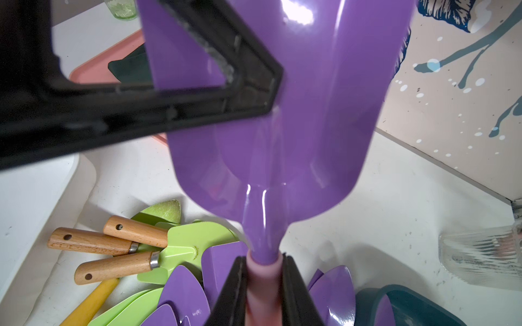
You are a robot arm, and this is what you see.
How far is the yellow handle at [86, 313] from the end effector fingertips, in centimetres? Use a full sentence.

From the fingertips, the distance to the yellow handle at [86, 313] comes to 25.3 cm.

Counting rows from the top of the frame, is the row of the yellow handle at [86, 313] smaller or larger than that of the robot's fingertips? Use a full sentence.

The row number is larger for the yellow handle at [86, 313].

